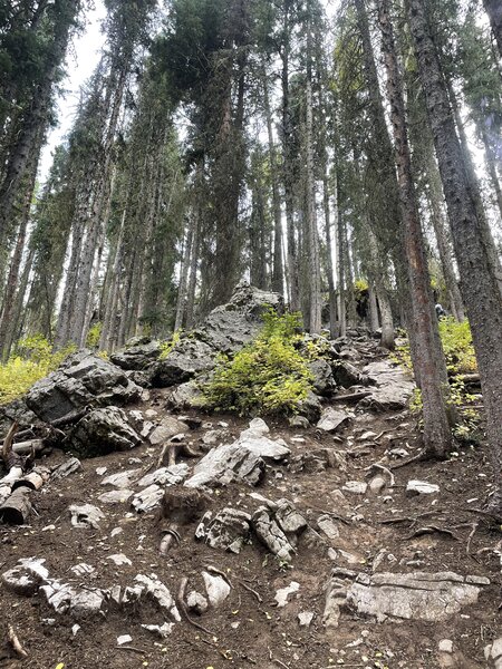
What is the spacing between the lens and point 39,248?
23.8m

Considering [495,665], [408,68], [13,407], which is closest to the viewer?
[495,665]

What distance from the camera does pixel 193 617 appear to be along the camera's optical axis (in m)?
3.50

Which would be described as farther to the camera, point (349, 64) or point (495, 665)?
point (349, 64)

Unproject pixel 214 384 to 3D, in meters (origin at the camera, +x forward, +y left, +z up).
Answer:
(8.41, 0.78, -1.07)

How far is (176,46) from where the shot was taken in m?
16.5

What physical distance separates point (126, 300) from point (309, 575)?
52.3 ft

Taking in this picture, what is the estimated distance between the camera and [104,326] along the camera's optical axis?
18.1 m

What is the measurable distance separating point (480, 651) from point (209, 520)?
280 cm

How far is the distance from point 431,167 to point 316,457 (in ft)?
43.0

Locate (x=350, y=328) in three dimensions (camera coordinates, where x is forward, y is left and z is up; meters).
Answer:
(25.09, -6.44, 0.40)

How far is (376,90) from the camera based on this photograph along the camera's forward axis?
8.89 metres

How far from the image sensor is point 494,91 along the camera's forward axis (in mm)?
13195

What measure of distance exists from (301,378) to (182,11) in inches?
643

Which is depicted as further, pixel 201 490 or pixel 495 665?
pixel 201 490

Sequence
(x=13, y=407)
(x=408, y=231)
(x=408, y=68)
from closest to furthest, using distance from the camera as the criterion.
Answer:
(x=408, y=231) < (x=13, y=407) < (x=408, y=68)

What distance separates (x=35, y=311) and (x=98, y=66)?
1864 centimetres

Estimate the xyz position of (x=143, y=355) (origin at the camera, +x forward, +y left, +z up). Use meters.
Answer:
(11.30, 3.13, -0.60)

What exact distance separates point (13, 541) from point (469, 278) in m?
5.94

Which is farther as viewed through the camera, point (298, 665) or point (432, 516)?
point (432, 516)

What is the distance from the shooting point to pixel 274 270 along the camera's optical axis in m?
18.5

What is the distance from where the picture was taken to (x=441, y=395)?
6059mm

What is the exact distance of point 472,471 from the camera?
536 centimetres
